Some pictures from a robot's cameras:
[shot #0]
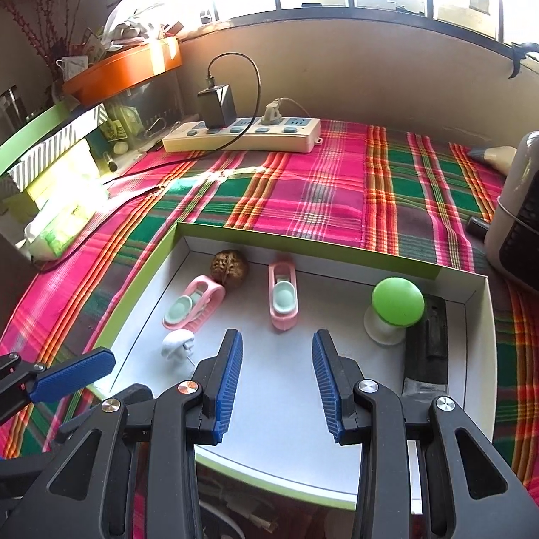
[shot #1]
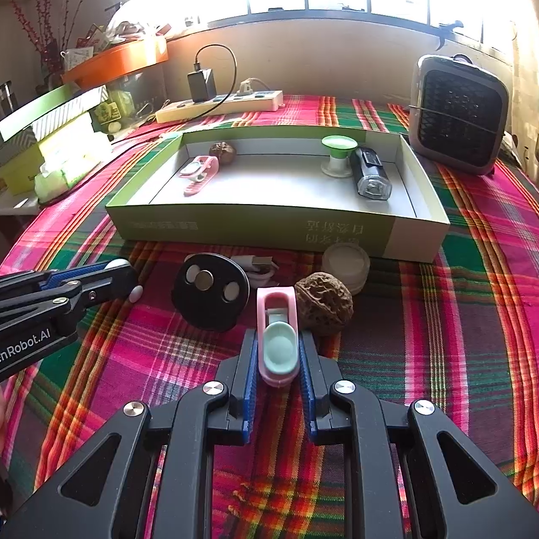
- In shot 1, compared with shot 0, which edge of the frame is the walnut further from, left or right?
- Left
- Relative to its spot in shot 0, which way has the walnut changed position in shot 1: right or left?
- Right
